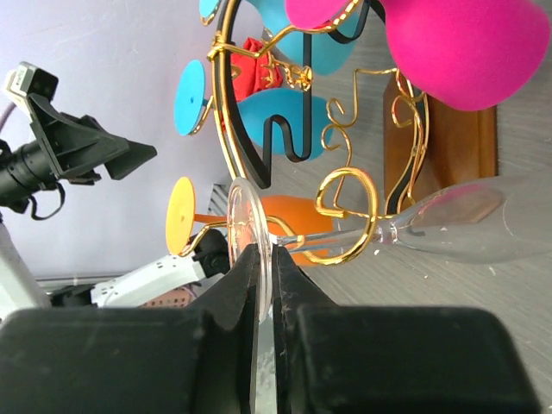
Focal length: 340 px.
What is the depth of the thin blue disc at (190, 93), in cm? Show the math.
True size ≈ 7.3 cm
Edges: (184, 134), (196, 59)
Size in pixels = sqrt((196 - 184)^2 + (134 - 59)^2) = 76 px
Depth = focal length * true size / size in pixels = 340 * 7.3 / 76 = 32.7 cm
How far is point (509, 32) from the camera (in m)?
0.21
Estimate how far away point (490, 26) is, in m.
0.20
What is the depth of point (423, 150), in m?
0.39
